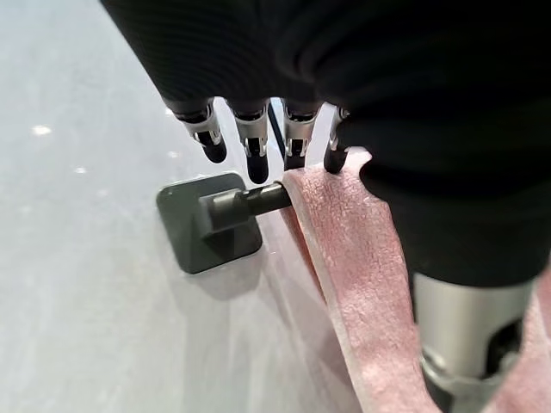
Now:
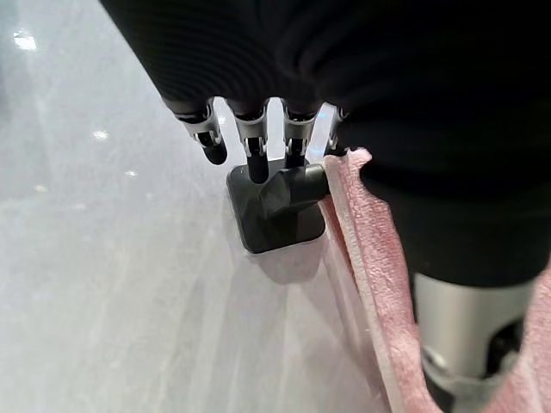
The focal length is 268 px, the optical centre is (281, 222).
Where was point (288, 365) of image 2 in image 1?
[234, 378]
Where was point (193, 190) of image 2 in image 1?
[119, 215]
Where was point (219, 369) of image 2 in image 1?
[162, 393]
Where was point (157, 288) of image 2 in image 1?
[87, 321]
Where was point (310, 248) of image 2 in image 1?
[249, 262]
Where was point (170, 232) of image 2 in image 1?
[96, 261]
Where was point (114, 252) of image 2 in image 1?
[36, 288]
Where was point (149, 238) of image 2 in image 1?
[73, 270]
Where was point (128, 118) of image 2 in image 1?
[39, 143]
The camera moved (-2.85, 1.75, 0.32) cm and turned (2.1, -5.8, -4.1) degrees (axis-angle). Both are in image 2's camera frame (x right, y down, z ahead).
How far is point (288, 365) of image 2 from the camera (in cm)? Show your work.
In image 1: (234, 378)
Lens distortion: small
Without the rotation = (234, 378) rotated by (-2.1, 5.8, 4.1) degrees = (249, 386)
Parallax in x = 249 − 288 = -39 px
Pixels from centre = 249 − 281 = -32 px
Depth = (focal length × move right − pixels from centre × move ahead) ÷ parallax = (268 × (-2.85) − (-32) × 0.32) ÷ (-39) = (-763.8 − (-10.24)) ÷ (-39) = -753.56 ÷ (-39) = 19.3 cm
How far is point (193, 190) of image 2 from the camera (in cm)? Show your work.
In image 1: (119, 215)
Lens distortion: small
Without the rotation = (119, 215) rotated by (-2.1, 5.8, 4.1) degrees = (155, 215)
Parallax in x = 155 − 193 = -38 px
Pixels from centre = 155 − 281 = -126 px
Depth = (focal length × move right − pixels from centre × move ahead) ÷ parallax = (268 × (-2.85) − (-126) × 0.32) ÷ (-38) = (-763.8 − (-40.32)) ÷ (-38) = -723.48 ÷ (-38) = 19.0 cm
